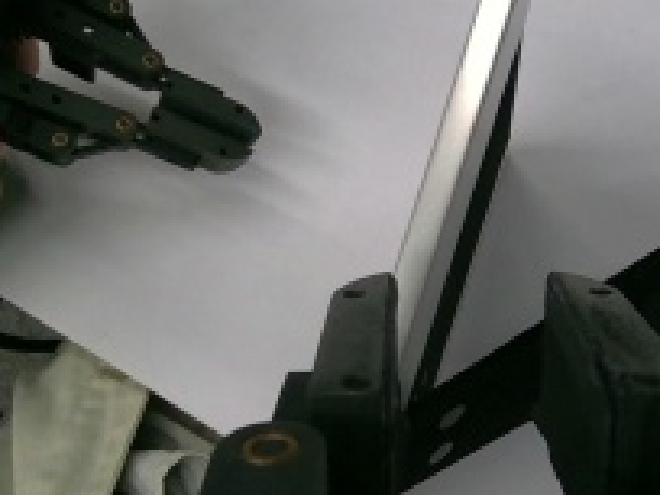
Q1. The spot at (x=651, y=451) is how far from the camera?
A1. 0.069 m

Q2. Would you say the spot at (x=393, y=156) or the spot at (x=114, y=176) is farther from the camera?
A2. the spot at (x=114, y=176)

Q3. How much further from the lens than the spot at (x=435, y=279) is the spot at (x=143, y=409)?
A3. 0.252 m

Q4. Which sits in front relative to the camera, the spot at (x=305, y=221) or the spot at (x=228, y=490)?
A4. the spot at (x=228, y=490)

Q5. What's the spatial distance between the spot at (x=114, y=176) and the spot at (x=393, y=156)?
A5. 0.144 m

